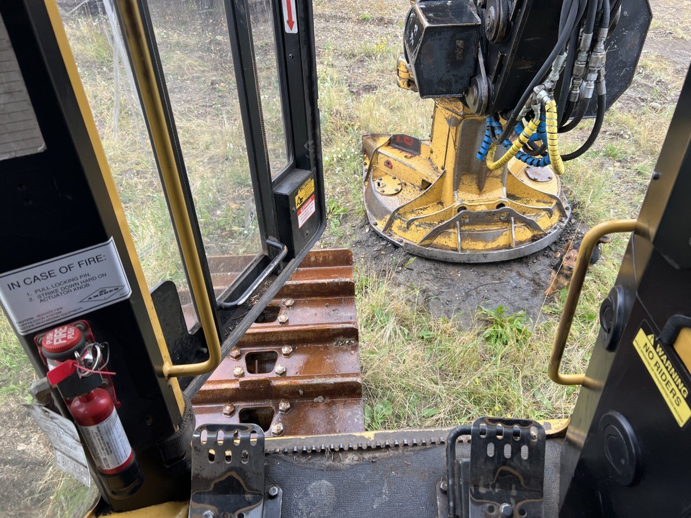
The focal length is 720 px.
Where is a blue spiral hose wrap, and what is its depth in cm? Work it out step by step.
Pixel: (508, 142)
Opposite edges: (483, 137), (546, 144)
Apparent size = √((546 - 483)² + (144 - 137)²) = 63 px
Real size ≈ 31.8 cm
Distance = focal length × real size / apparent size = 720 × 31.8 / 63 = 363.4 cm
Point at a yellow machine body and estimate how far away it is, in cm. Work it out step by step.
Pixel: (458, 192)
Opposite edges: (364, 157), (559, 231)
Apparent size = √((559 - 364)² + (231 - 157)²) = 209 px
Real size ≈ 123.7 cm
Distance = focal length × real size / apparent size = 720 × 123.7 / 209 = 426.1 cm
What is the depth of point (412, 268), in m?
4.288
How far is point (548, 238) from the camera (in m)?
4.272
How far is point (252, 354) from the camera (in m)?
2.985
